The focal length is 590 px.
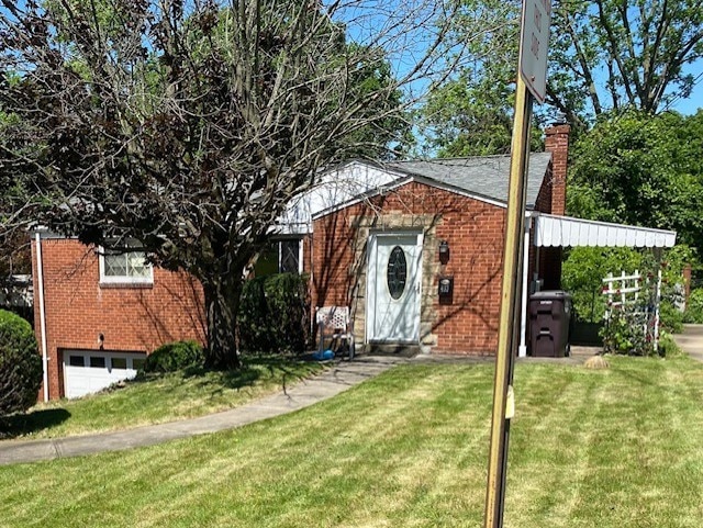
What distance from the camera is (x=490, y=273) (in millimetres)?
10656

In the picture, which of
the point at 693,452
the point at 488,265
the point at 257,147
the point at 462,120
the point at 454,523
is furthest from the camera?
the point at 462,120

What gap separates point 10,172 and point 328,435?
18.7 ft

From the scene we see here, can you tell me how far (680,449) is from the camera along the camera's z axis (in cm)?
521

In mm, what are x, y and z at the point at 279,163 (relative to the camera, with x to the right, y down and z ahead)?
(-1006, -1413, 8258)

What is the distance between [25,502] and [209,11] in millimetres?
6652

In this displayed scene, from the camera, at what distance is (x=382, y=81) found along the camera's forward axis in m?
10.6

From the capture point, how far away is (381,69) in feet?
31.8

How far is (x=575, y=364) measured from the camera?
9.63 m

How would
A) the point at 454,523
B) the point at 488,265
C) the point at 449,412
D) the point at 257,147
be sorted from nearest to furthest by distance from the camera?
the point at 454,523, the point at 449,412, the point at 257,147, the point at 488,265

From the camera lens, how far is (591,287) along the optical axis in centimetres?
1588

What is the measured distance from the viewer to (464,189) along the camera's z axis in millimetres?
10891

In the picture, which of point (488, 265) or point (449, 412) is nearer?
point (449, 412)

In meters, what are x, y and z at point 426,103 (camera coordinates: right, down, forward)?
(1.13, -2.41, 8.89)

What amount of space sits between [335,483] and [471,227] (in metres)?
7.01

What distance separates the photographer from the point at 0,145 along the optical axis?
7.73m

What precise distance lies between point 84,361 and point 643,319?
12606mm

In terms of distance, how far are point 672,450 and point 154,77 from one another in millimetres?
9569

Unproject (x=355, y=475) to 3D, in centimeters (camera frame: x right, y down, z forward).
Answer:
(3, 173, 482)

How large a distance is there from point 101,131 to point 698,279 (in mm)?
25816

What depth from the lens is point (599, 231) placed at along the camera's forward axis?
34.9 ft

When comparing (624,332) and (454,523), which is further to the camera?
(624,332)

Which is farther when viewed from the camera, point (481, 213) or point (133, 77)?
point (481, 213)
